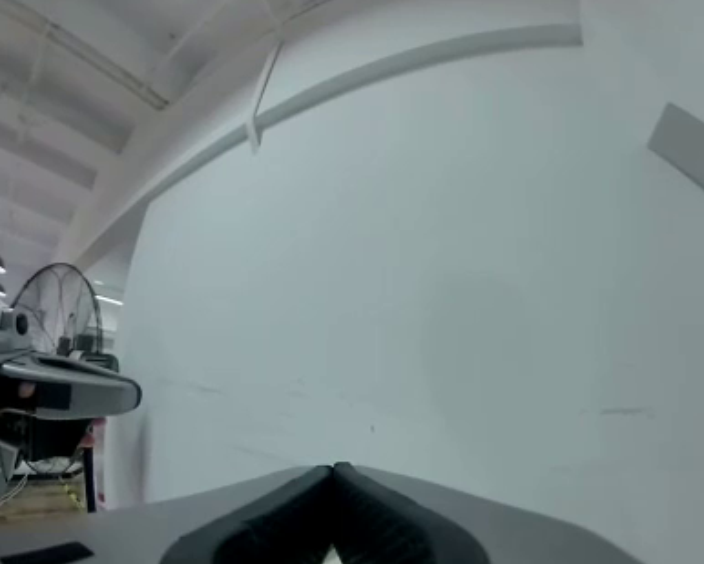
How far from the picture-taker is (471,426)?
1.576 feet

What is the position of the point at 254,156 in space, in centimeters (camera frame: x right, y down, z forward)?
(-43.0, -57.9, 117.1)

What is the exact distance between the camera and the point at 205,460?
0.731 meters

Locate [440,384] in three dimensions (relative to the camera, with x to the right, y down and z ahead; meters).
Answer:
(0.188, 0.209, 0.537)

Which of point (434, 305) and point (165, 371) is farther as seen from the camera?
point (165, 371)

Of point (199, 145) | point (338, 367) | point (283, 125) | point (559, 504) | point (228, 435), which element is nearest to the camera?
point (559, 504)

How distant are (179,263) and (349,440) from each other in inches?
43.68

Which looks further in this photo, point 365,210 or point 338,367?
point 365,210

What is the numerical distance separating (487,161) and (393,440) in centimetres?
72.5

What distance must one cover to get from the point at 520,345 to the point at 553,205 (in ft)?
1.110

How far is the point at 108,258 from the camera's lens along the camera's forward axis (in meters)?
2.431

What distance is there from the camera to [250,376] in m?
0.757

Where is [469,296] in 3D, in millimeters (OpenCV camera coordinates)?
(256, 28, 579)

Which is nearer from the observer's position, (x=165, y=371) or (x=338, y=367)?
(x=338, y=367)

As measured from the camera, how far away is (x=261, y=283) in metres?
0.862

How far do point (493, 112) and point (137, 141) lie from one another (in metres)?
3.543

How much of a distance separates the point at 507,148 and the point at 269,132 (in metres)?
1.007

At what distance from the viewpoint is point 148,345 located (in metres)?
1.104

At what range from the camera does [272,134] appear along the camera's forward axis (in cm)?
117.2

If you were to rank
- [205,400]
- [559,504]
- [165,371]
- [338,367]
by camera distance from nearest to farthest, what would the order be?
[559,504] → [338,367] → [205,400] → [165,371]

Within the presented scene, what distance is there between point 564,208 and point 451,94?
53.6cm

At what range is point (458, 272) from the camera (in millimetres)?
608

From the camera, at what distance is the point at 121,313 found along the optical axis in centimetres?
138.8
